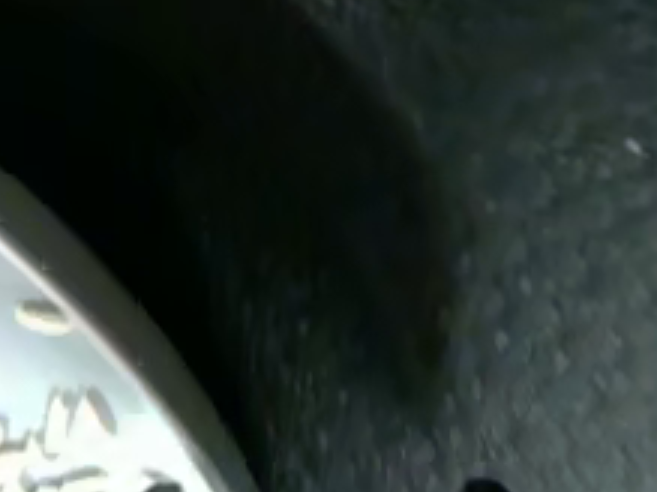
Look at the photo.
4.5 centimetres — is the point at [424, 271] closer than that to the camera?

no

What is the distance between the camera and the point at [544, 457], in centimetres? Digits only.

11.0

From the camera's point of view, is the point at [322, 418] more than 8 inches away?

no

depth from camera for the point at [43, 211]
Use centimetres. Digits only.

10.1

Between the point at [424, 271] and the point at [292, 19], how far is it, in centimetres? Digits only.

3.0

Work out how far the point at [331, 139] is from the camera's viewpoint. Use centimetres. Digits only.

9.8

